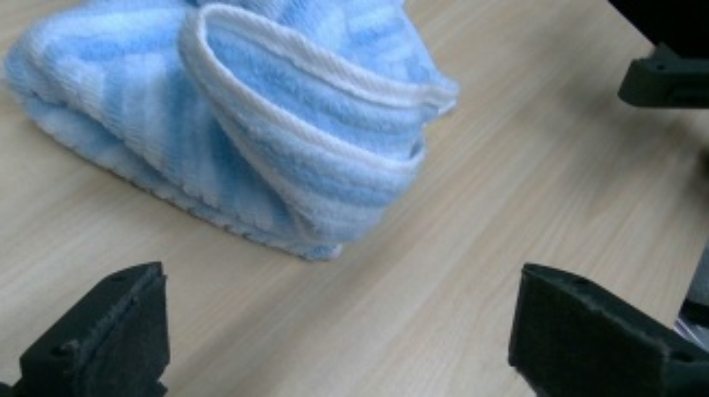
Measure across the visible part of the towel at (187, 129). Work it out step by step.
Physical size ≈ 12.5 cm
Endpoints: (42, 129), (422, 129)
Size in the image = 422 - 42 = 380 px
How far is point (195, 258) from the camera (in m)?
0.17
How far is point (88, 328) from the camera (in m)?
0.07
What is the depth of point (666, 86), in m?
0.22
